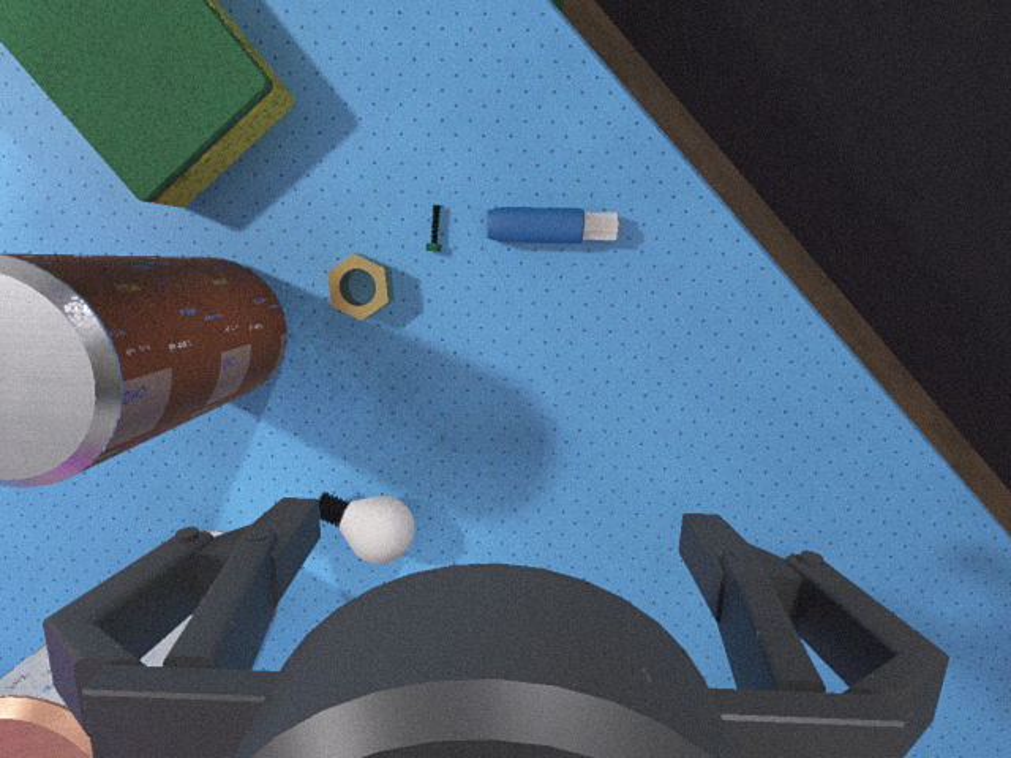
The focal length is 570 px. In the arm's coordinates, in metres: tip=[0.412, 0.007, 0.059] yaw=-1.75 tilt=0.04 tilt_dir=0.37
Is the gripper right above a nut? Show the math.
Nut: at (345, 296)
Where the gripper would land: (511, 405)
Error right in the picture ≈ -0.077 m
Error up in the picture ≈ 0.049 m
Picture right, in the arm's axes = (cos(yaw), sin(yaw)) = (cos(-1.75), sin(-1.75)) = (-0.178, -0.984)
Picture up, in the arm's axes = (-sin(yaw), cos(yaw)) = (0.984, -0.178)
Move = error right × picture right + error up × picture up = -0.077 × (-0.178, -0.984) + 0.049 × (0.984, -0.178) = (0.062, 0.067) m
New position = tip + move = (0.412, 0.007) + (0.062, 0.067) = (0.474, 0.074) m
Length of the move = √(0.062² + 0.067²) = 0.091 m
Lined up (within 0.02 m)? 0.091 ≥ 0.02, so no
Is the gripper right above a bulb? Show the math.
Bulb: at (372, 525)
Where the gripper would land: (511, 405)
Error right in the picture ≈ -0.061 m
Error up in the picture ≈ -0.053 m
Picture right, in the arm's axes = (cos(yaw), sin(yaw)) = (cos(-1.75), sin(-1.75)) = (-0.178, -0.984)
Picture up, in the arm's axes = (-sin(yaw), cos(yaw)) = (0.984, -0.178)
Move = error right × picture right + error up × picture up = -0.061 × (-0.178, -0.984) + (-0.053) × (0.984, -0.178) = (-0.041, 0.069) m
New position = tip + move = (0.412, 0.007) + (-0.041, 0.069) = (0.371, 0.076) m
Length of the move = √((-0.041)² + 0.069²) = 0.080 m
Lined up (within 0.02 m)? 0.080 ≥ 0.02, so no
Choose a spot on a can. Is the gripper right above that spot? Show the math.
Can: at (122, 352)
Where the gripper would land: (511, 405)
Error right in the picture ≈ -0.107 m
Error up in the picture ≈ 0.039 m
Picture right, in the arm's axes = (cos(yaw), sin(yaw)) = (cos(-1.75), sin(-1.75)) = (-0.178, -0.984)
Picture up, in the arm's axes = (-sin(yaw), cos(yaw)) = (0.984, -0.178)
Move = error right × picture right + error up × picture up = -0.107 × (-0.178, -0.984) + 0.039 × (0.984, -0.178) = (0.057, 0.098) m
New position = tip + move = (0.412, 0.007) + (0.057, 0.098) = (0.469, 0.105) m
Length of the move = √(0.057² + 0.098²) = 0.113 m
Lined up (within 0.02 m)? 0.113 ≥ 0.02, so no
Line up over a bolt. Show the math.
Bolt: at (435, 231)
Where the gripper would land: (511, 405)
Error right in the picture ≈ -0.037 m
Error up in the picture ≈ 0.080 m
Picture right, in the arm's axes = (cos(yaw), sin(yaw)) = (cos(-1.75), sin(-1.75)) = (-0.178, -0.984)
Picture up, in the arm's axes = (-sin(yaw), cos(yaw)) = (0.984, -0.178)
Move = error right × picture right + error up × picture up = -0.037 × (-0.178, -0.984) + 0.080 × (0.984, -0.178) = (0.085, 0.022) m
New position = tip + move = (0.412, 0.007) + (0.085, 0.022) = (0.497, 0.029) m
Length of the move = √(0.085² + 0.022²) = 0.088 m
Lined up before moving (within 0.02 m)? 0.088 ≥ 0.02, so no
